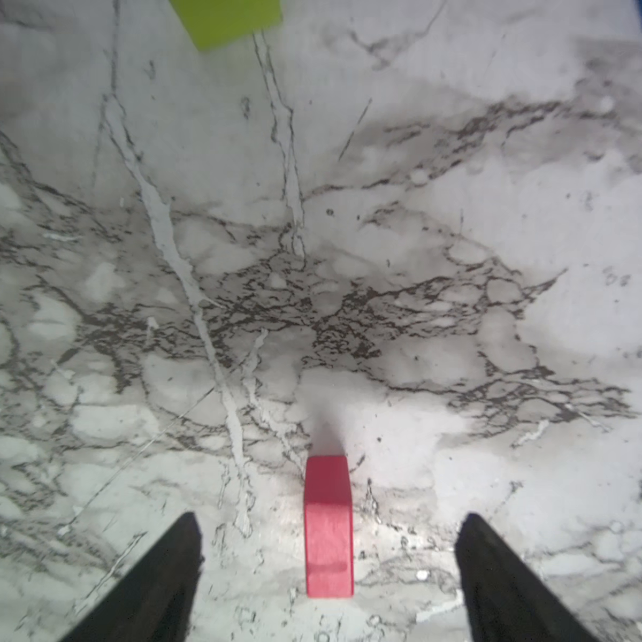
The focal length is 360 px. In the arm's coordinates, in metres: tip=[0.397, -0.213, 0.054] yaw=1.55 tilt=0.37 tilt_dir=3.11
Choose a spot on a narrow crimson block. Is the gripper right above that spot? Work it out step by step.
Narrow crimson block: at (329, 525)
Spot straight below the gripper: (324, 505)
Gap right in the picture ≈ 0.001 m
Gap up in the picture ≈ -0.006 m
Picture right, in the arm's axes = (cos(yaw), sin(yaw)) = (cos(1.55), sin(1.55)) = (0.021, 1.000)
Picture up, in the arm's axes = (-sin(yaw), cos(yaw)) = (-1.000, 0.021)
Move = gap right × picture right + gap up × picture up = 0.001 × (0.021, 1.000) + (-0.006) × (-1.000, 0.021) = (0.006, 0.001) m
Goal = tip + move = (0.397, -0.213) + (0.006, 0.001) = (0.403, -0.212) m
Distance to move = √(0.006² + 0.001²) = 0.006 m
Lined up (within 0.02 m)? 0.006 < 0.02, so yes
